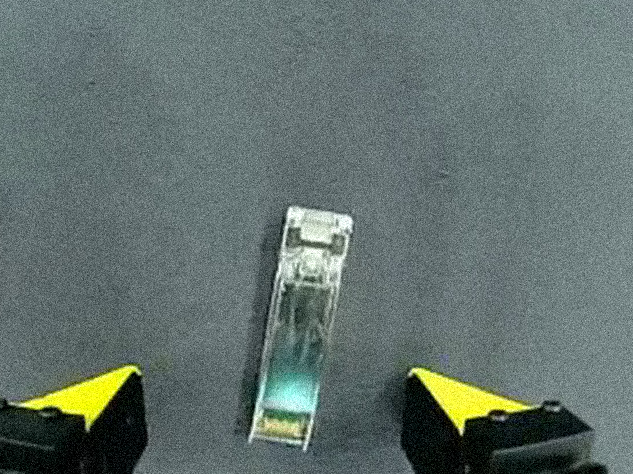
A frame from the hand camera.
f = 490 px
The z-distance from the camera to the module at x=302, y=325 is one hundred thirteen millimetres.
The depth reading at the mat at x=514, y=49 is one hundred fourteen millimetres.
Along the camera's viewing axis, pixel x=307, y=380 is one hundred thirteen millimetres out.
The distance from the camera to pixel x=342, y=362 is one hundred fourteen millimetres.
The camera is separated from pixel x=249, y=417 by one hundred fourteen millimetres.
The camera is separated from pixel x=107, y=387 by ninety-two millimetres.
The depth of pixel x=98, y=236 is one hundred ten millimetres.
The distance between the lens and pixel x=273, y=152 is one hundred twelve millimetres.
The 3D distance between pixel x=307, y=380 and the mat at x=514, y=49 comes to one hundred millimetres.
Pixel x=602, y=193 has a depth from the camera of one hundred seventeen millimetres.
